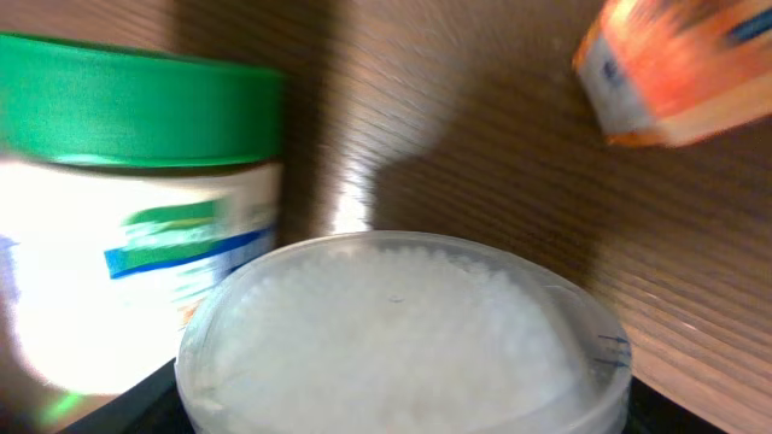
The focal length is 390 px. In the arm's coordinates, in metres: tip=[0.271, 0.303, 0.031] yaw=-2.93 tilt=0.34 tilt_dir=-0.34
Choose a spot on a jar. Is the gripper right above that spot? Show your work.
Jar: at (140, 168)
Spot straight below the gripper: (418, 288)
Error right in the image ≈ -0.048 m
Error up in the image ≈ 0.047 m
Image right, in the arm's axes = (cos(yaw), sin(yaw)) = (cos(-2.93), sin(-2.93)) = (-0.978, -0.210)
Image up, in the arm's axes = (-sin(yaw), cos(yaw)) = (0.210, -0.978)
Move = error right · image right + error up · image up = -0.048 · (-0.978, -0.210) + 0.047 · (0.210, -0.978) = (0.057, -0.036) m
Target = tip + move = (0.271, 0.303) + (0.057, -0.036) = (0.328, 0.267) m
Distance to move = √(0.057² + (-0.036)²) = 0.067 m
Lined up (within 0.02 m)? 0.067 ≥ 0.02, so no
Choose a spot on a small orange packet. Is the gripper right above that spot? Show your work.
Small orange packet: at (673, 56)
Spot straight below the gripper: (418, 288)
Error right in the image ≈ 0.046 m
Error up in the image ≈ 0.066 m
Image right, in the arm's axes = (cos(yaw), sin(yaw)) = (cos(-2.93), sin(-2.93)) = (-0.978, -0.210)
Image up, in the arm's axes = (-sin(yaw), cos(yaw)) = (0.210, -0.978)
Move = error right · image right + error up · image up = 0.046 · (-0.978, -0.210) + 0.066 · (0.210, -0.978) = (-0.031, -0.074) m
Target = tip + move = (0.271, 0.303) + (-0.031, -0.074) = (0.240, 0.229) m
Distance to move = √((-0.031)² + (-0.074)²) = 0.080 m
Lined up (within 0.02 m)? 0.080 ≥ 0.02, so no
